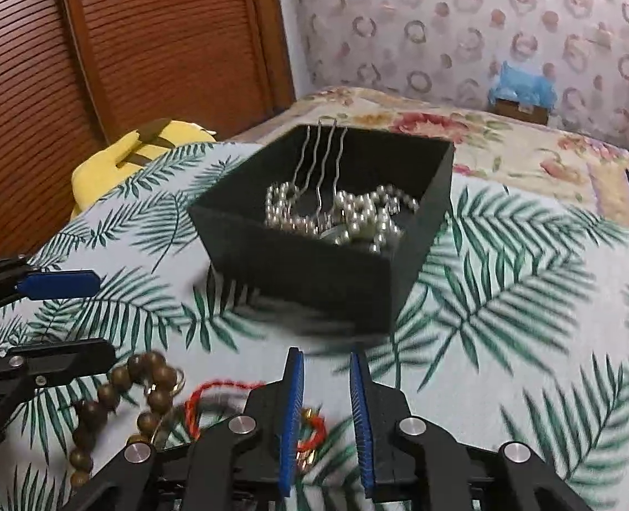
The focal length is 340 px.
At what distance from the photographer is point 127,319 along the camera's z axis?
212 mm

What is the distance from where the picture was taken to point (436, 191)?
0.18 meters

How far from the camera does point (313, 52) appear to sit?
6.631 ft

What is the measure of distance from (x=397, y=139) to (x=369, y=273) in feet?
0.42

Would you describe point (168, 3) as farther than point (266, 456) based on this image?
Yes

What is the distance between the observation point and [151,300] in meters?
0.22

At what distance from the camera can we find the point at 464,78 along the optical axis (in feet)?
5.45

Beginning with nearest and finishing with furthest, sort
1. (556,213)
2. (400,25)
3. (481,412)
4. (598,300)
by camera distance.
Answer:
(481,412), (598,300), (556,213), (400,25)

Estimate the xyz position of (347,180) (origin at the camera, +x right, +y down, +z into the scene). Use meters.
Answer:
(0.026, -0.058, 0.260)

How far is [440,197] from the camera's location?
8.02 inches

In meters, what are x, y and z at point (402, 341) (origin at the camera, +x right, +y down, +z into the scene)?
(0.046, 0.044, 0.168)

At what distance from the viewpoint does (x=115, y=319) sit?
0.21 metres

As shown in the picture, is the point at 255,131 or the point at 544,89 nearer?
the point at 255,131

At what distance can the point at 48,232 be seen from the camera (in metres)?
0.71

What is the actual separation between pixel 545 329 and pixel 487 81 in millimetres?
1982

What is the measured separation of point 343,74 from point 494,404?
2285 millimetres

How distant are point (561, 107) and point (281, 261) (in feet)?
6.72

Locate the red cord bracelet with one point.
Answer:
(240, 404)
